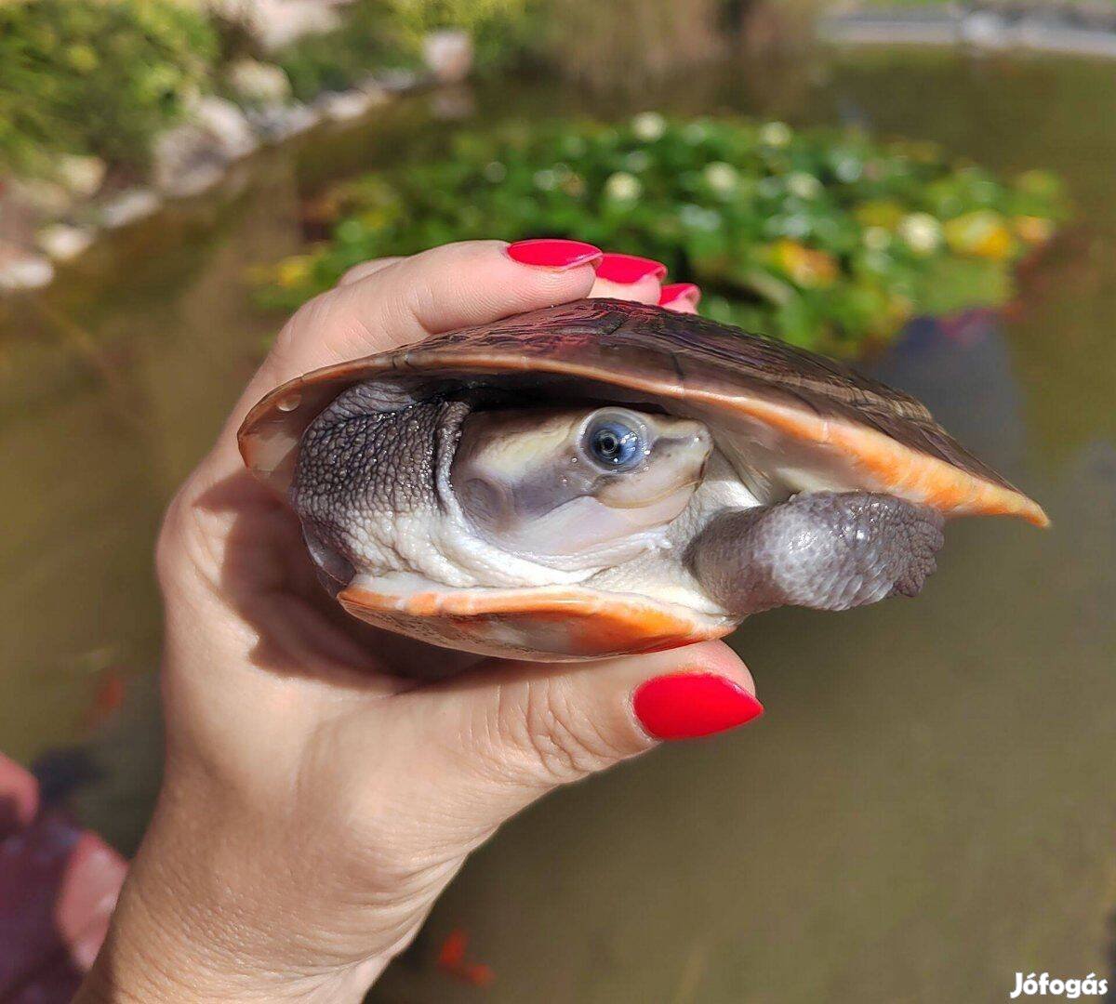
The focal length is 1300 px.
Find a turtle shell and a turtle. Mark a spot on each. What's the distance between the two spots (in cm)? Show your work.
Turtle shell: pixel (663, 377), depth ≈ 18.6 cm
Turtle: pixel (607, 483), depth ≈ 20.3 cm
Difference in the image plane ≈ 1.7 cm
Depth difference = 20.3 − 18.6 = 1.7 cm
Total distance = √(difference in the image plane² + depth difference²) = √(1.7² + 1.7²) = 2.4 cm
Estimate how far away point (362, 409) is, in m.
0.222
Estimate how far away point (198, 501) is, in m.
0.260
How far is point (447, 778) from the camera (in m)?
0.226
